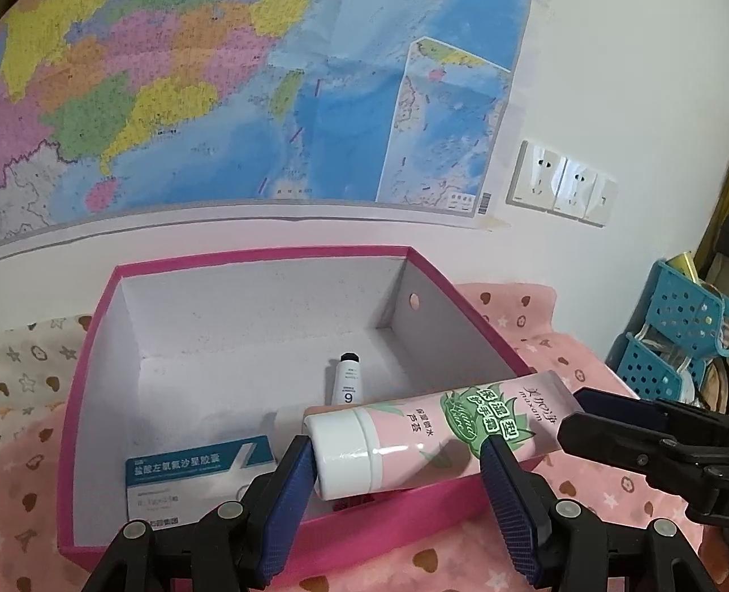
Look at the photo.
Give the pixel coordinates of a blue-and-white carton.
(201,470)
In three-dimensional space, how far apart are pixel (362,511) and the black cap at (350,357)?
roughly 20.0 centimetres
At which pixel can you see a pink tube, and how far away, in cm?
(427,436), 11.7 centimetres
